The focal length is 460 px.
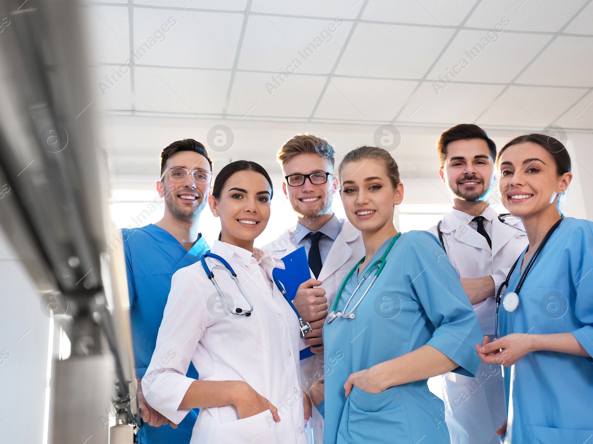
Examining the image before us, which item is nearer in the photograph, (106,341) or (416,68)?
(106,341)

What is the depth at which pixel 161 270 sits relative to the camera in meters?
1.58

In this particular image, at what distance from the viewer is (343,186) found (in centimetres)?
137

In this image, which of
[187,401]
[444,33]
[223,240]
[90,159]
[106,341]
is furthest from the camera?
[444,33]

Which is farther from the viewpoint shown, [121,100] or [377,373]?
[121,100]

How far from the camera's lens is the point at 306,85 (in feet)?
13.1

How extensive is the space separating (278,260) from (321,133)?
3431 millimetres

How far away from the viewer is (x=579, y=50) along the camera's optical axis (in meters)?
3.66

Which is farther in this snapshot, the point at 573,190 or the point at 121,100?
the point at 573,190

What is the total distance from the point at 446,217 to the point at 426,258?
0.80 meters

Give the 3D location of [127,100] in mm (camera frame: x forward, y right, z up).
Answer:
(4065, -1486, 1072)

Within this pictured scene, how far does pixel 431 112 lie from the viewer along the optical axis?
14.8 feet

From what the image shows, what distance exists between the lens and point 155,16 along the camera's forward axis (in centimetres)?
309

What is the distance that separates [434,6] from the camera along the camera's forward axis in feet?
10.5

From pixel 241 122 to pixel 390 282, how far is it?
360cm

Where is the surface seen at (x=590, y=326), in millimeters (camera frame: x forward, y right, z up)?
(1056, 685, -245)

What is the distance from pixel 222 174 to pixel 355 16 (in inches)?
92.7

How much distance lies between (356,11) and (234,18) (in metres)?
0.84

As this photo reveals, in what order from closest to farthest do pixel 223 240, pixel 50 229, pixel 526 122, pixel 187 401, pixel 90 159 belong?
pixel 90 159
pixel 50 229
pixel 187 401
pixel 223 240
pixel 526 122

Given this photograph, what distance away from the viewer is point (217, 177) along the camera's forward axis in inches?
54.5

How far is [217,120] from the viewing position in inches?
175

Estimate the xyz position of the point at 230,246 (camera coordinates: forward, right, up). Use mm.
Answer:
(1241, -179, -65)
